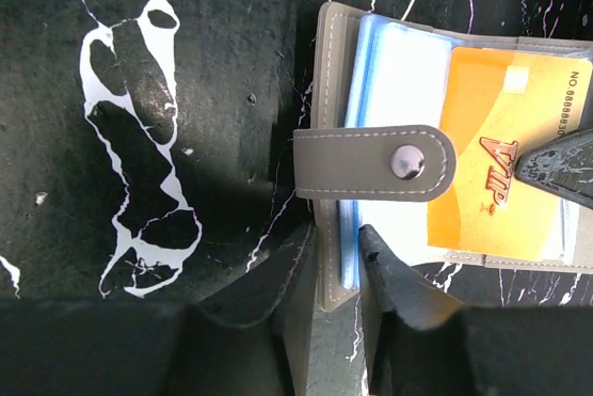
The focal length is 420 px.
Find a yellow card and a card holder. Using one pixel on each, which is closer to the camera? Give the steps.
Yellow card: at (512, 101), depth ≈ 16.4 cm
Card holder: at (341, 162), depth ≈ 12.6 cm
Depths: 12.6 < 16.4
Closer: card holder
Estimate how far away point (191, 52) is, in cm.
12.0
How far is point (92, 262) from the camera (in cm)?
11.8
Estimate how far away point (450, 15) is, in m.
0.175
